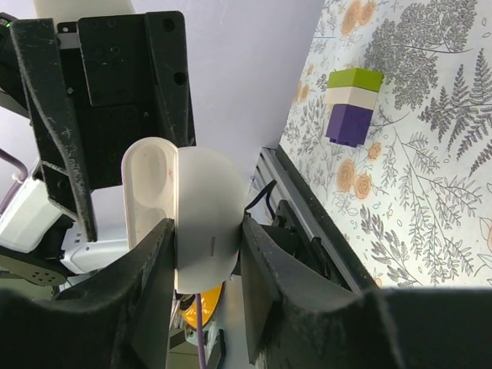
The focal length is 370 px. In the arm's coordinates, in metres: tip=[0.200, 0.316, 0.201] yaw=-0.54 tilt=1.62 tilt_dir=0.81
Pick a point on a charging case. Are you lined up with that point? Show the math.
Charging case: pixel (182, 182)
Spot straight below the gripper: (207, 225)
Gap right in the image ≈ 0.027 m (as if seen from straight overhead; perspective puts the point's pixel left of the landing spot)
Gap up in the image ≈ -0.010 m (as if seen from straight overhead; perspective puts the point's pixel above the landing spot)
Image right, in the arm's axes = (cos(yaw), sin(yaw)) = (cos(-0.54), sin(-0.54)) = (0.858, -0.514)
Image up, in the arm's axes = (-sin(yaw), cos(yaw)) = (0.514, 0.858)
Move = gap right * image right + gap up * image up = 0.027 * (0.858, -0.514) + (-0.010) * (0.514, 0.858) = (0.018, -0.022) m
Target = tip + move = (0.200, 0.316) + (0.018, -0.022) = (0.218, 0.294) m
Distance to move = sqrt(0.018^2 + (-0.022)^2) = 0.028 m
Lined up (within 0.02 m)? 0.028 >= 0.02, so no
